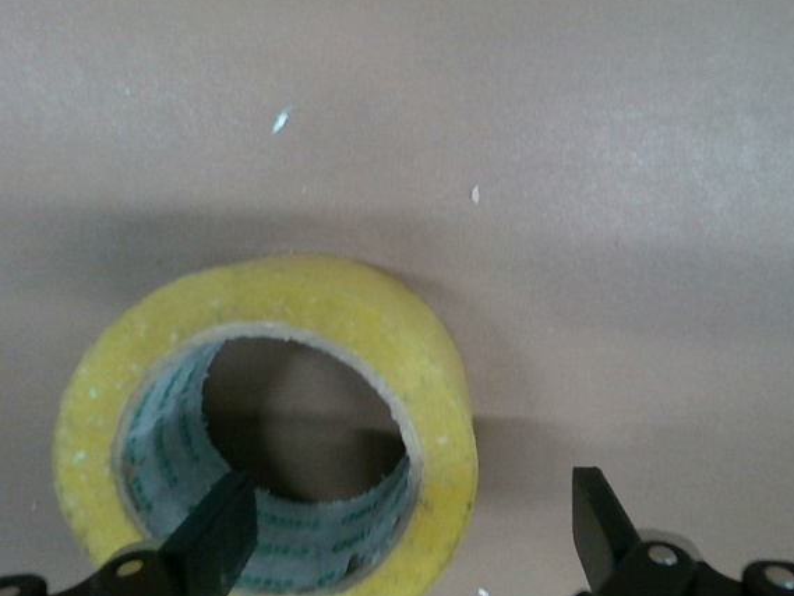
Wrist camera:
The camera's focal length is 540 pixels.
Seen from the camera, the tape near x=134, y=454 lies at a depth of 146 millimetres.
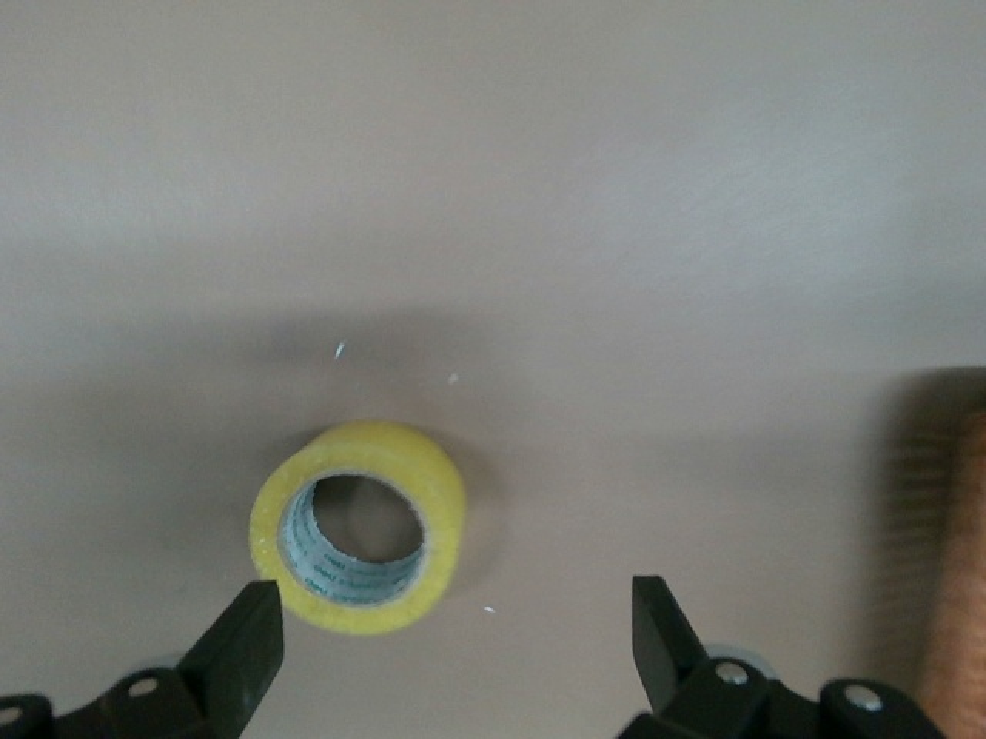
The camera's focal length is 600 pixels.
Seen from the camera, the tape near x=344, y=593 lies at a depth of 329 millimetres.
